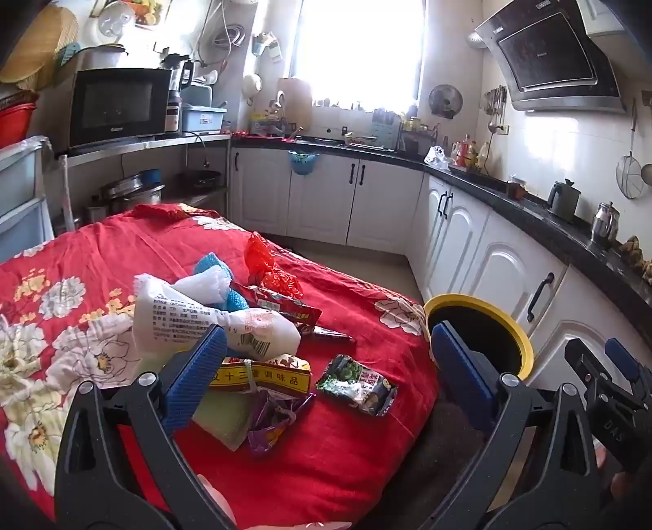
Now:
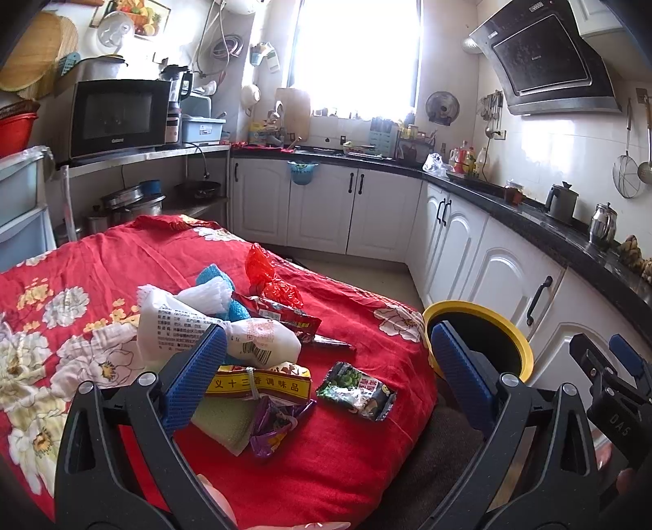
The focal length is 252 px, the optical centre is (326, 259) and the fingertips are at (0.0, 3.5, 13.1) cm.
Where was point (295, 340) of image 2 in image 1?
[294, 331]
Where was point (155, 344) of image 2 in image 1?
[150, 335]
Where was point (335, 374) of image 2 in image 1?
[335, 367]
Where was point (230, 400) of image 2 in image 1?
[226, 393]
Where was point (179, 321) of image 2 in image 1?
[175, 311]
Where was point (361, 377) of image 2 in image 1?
[362, 371]
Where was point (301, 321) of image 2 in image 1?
[301, 312]
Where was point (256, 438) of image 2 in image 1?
[254, 433]
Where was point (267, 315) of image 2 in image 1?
[266, 306]
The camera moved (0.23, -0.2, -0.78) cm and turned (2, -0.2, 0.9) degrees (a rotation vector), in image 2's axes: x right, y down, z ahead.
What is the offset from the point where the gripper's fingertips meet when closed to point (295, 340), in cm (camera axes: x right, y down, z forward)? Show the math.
Match in image 1: (294, 331)
Lens distortion: small
Corrected for the turn = (294, 331) rotated by (-2, 0.2, -0.9) degrees = (296, 341)
Parallax in x = 296 - 295 = 1 px, too small to triangulate
Depth ≈ 24.6 cm
Right of the camera ≈ -3.1 cm
Down from the camera ≈ 8.2 cm
From the fingertips = (right, down, depth) - fingertips = (-3.1, 8.2, 24.6) - (0.0, 3.5, 13.1) = (-3.1, 4.7, 11.5) cm
If I closed now, would that point be between the fingertips? no
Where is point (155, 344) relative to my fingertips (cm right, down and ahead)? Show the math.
Match in image 1: (150, 335)
Lens distortion: too large to triangulate
Depth ≈ 17.7 cm
Right of the camera ≈ -15.3 cm
Down from the camera ≈ 7.6 cm
From the fingertips = (right, down, depth) - fingertips = (-15.3, 7.6, 17.7) - (0.0, 3.5, 13.1) = (-15.3, 4.1, 4.6) cm
If I closed now, would that point be between the fingertips? no
